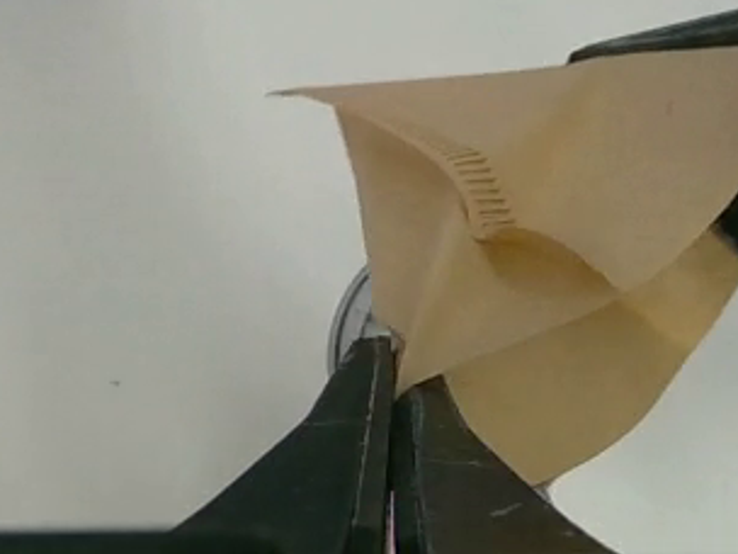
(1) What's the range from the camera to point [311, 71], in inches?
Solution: 25.1 inches
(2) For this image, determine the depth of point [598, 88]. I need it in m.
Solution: 0.169 meters
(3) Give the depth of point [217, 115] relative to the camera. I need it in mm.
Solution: 636 millimeters
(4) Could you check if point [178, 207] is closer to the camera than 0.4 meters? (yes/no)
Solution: no
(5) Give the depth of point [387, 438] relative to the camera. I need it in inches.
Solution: 4.1 inches
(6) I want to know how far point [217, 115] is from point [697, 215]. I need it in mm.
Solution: 528 millimeters
